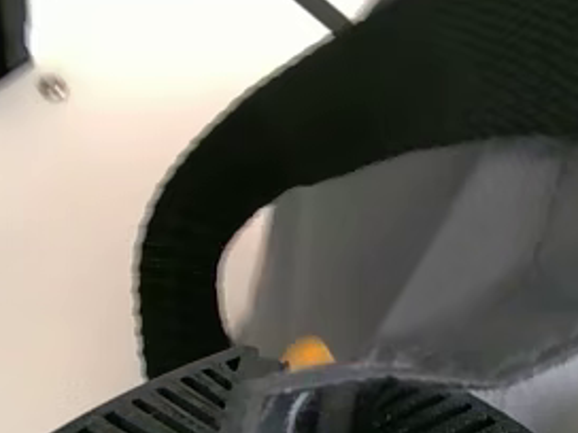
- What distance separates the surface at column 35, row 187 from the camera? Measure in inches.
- 17.0 inches
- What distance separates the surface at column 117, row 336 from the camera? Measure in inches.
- 16.0 inches
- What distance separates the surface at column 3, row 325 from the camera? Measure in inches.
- 15.6 inches
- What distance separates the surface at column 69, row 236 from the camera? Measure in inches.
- 16.7 inches
